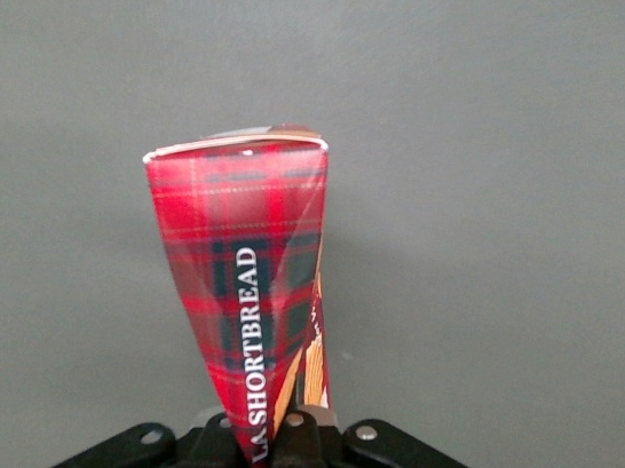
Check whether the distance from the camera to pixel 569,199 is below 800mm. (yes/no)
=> yes
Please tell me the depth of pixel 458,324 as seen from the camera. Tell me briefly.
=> The camera is 370mm from pixel 458,324.
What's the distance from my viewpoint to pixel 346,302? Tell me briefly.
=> 361mm or so.
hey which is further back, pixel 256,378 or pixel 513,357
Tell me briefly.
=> Pixel 513,357 is more distant.
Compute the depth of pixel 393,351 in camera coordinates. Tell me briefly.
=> Around 375mm.
